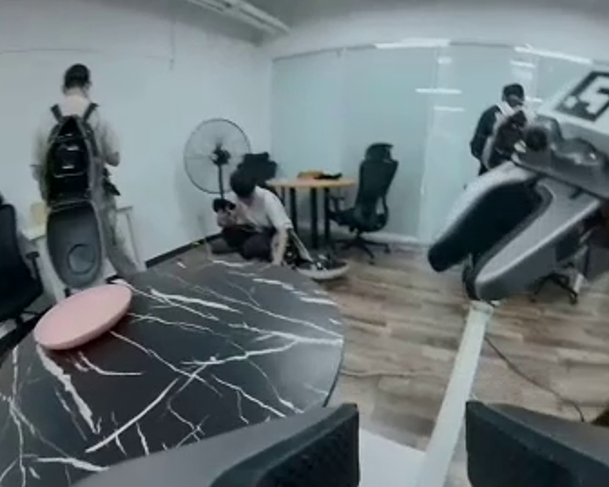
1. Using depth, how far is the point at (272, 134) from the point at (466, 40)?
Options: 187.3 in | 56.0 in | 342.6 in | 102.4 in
102.4 in
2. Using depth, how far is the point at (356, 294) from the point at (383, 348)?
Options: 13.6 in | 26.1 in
26.1 in
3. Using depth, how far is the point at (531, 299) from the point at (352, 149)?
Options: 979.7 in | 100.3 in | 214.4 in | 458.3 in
100.3 in
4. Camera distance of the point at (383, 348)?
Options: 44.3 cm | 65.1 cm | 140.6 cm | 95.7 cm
140.6 cm
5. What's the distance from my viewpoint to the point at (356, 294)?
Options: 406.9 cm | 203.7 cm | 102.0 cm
203.7 cm
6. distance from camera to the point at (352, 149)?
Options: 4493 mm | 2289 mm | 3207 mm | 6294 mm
3207 mm
